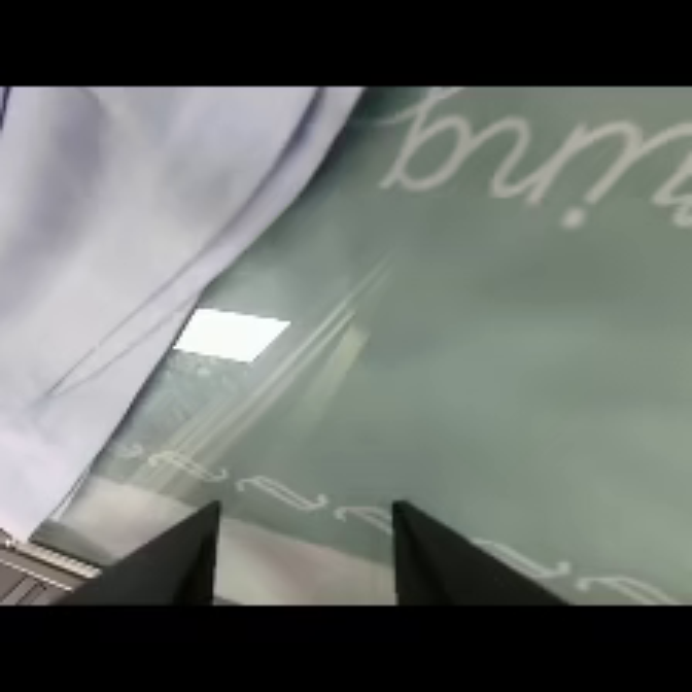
Find the distance between point (508, 415) and point (610, 440).
[a] 1.4 inches
[b] 1.0 inches
=> b
If I drew a straight line from point (159, 554) to point (63, 412), how long would it be?
[a] 4.7 inches
[b] 1.1 inches
[c] 2.3 inches
=> a
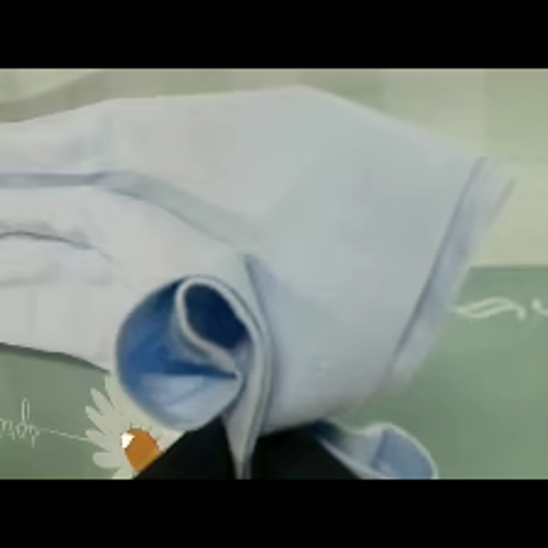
Find the distance between point (15, 429) and point (343, 89).
[a] 31.2 inches
[b] 16.7 inches
=> b
If I drew a straight line from point (461, 348) to point (505, 338), how long would it be?
=> 0.8 inches.
